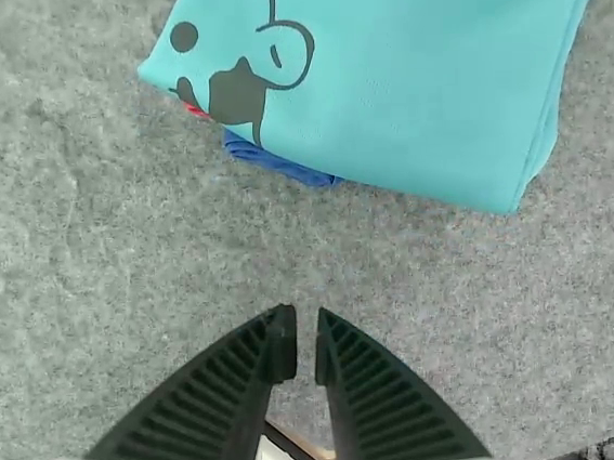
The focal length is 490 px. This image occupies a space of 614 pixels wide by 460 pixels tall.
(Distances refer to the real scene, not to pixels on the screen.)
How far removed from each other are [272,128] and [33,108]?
12.6 cm

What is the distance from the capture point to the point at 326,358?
0.392 feet

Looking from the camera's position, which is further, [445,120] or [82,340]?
[82,340]

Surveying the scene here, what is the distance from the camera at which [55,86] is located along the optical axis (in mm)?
227

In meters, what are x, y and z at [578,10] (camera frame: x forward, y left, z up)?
(0.161, -0.089, 0.072)

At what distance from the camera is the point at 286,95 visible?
0.175m

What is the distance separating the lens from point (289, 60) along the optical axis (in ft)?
0.572

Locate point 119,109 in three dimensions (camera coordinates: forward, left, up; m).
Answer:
(0.231, 0.087, 0.056)

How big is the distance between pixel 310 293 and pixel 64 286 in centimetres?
12.0

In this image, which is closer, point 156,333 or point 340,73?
point 340,73

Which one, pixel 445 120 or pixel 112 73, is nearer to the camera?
pixel 445 120

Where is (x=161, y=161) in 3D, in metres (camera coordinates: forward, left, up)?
(0.235, 0.069, 0.032)

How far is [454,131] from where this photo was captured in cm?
16.9

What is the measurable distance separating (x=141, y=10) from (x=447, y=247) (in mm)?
183

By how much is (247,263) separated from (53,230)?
0.093 metres

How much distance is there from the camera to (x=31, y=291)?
242 mm

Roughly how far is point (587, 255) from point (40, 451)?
0.302 meters

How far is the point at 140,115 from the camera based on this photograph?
231 millimetres

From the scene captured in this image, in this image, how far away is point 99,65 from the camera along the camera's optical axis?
227 mm

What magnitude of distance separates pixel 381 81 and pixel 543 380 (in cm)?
19.0

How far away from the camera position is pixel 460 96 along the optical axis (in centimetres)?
16.7
